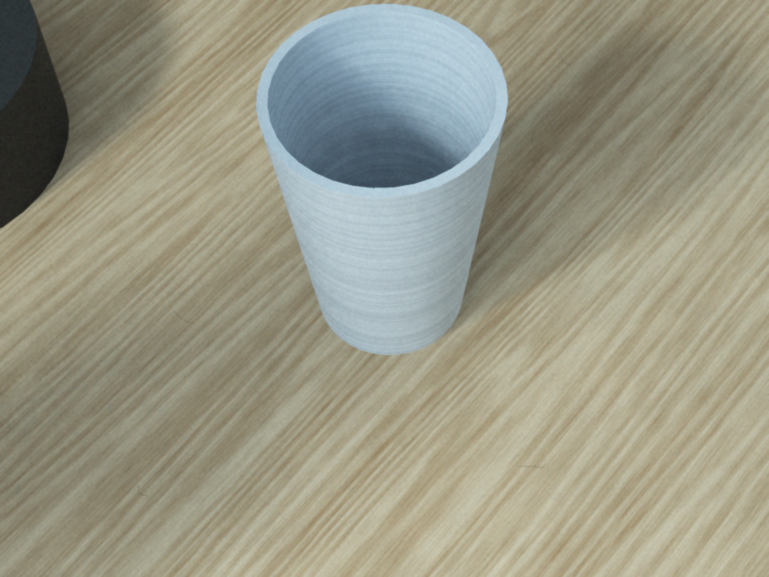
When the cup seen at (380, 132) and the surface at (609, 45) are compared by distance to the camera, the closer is the cup seen at (380, 132).
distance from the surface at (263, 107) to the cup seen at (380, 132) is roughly 0.063 metres
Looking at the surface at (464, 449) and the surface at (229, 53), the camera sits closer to the surface at (464, 449).
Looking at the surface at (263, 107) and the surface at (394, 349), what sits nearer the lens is the surface at (263, 107).
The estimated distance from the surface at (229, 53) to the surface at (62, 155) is 0.074 metres.
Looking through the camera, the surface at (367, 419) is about 0.431 metres away.
